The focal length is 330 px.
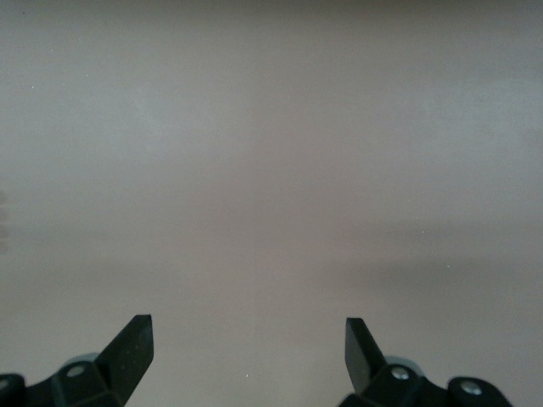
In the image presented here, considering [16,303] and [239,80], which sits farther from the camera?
[16,303]

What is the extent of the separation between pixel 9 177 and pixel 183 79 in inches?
14.46

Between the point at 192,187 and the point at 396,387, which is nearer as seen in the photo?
the point at 396,387

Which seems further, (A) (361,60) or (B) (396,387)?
(A) (361,60)

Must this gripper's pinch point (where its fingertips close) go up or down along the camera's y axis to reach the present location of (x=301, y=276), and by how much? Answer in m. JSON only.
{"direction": "down", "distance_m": 0.072}

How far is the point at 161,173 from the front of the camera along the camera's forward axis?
0.581 metres

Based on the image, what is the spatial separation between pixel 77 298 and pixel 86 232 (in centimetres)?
13.1

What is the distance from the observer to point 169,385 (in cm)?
64.0

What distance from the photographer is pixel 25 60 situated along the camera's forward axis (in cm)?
56.1

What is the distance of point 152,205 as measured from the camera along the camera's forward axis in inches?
23.23

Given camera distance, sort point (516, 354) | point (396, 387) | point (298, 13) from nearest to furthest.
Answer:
point (396, 387) < point (298, 13) < point (516, 354)

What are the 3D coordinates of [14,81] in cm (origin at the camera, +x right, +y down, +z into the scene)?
(-45.0, -21.4, 56.6)

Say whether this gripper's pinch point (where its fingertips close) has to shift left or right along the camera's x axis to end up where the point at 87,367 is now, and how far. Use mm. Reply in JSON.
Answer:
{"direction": "left", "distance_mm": 53}

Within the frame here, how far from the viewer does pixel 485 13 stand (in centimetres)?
52.6

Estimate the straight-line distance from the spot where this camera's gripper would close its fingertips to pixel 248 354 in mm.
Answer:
516

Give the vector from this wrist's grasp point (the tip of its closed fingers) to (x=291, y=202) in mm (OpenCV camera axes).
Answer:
(42, -64, 416)

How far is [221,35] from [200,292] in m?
0.455

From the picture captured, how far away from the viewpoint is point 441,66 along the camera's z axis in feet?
1.771

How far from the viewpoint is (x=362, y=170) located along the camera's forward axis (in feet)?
1.864

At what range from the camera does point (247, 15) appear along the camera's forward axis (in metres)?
0.539

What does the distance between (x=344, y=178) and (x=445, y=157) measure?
0.582 ft

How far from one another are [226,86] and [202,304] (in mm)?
396

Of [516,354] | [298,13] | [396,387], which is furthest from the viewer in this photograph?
[516,354]

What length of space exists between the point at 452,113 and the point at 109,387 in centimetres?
60.6

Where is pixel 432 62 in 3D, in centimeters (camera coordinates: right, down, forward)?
(26.3, -23.6, 53.9)

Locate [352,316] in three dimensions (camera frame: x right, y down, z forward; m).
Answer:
(0.146, 0.208, 0.607)

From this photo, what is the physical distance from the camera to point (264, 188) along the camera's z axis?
22.75 inches
